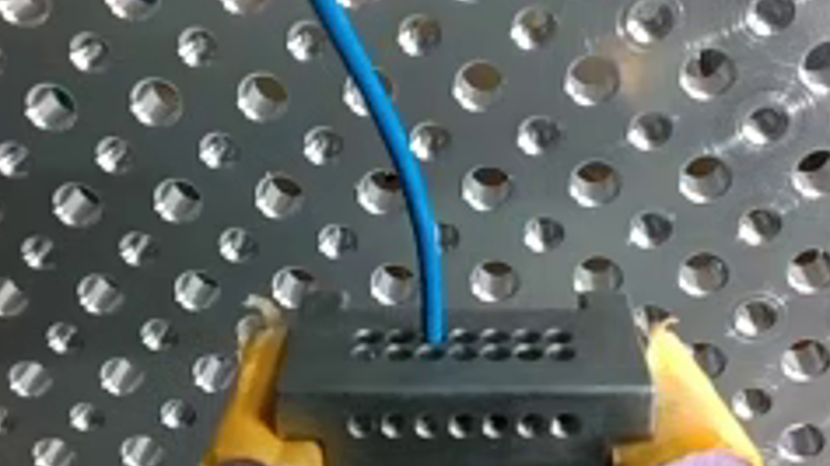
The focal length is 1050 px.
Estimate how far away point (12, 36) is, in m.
0.192
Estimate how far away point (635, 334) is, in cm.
12.3
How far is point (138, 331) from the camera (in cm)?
21.8
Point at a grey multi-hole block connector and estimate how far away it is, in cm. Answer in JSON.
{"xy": [509, 401], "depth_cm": 11.6}
